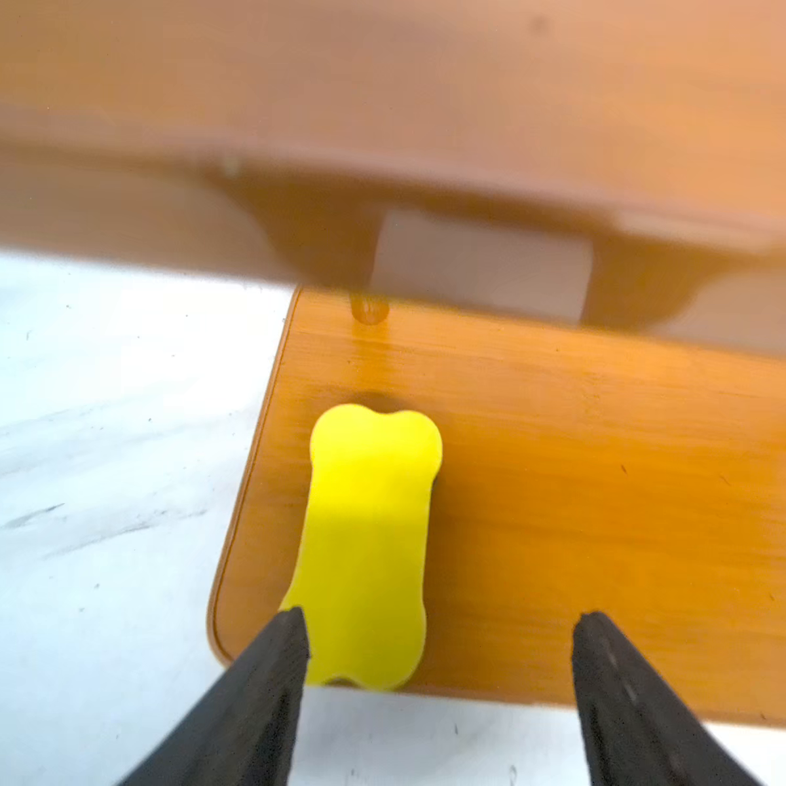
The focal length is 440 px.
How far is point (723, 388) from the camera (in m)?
0.181
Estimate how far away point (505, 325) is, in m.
0.184
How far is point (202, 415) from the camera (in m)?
0.164
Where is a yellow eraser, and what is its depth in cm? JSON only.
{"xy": [375, 454], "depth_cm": 13.5}
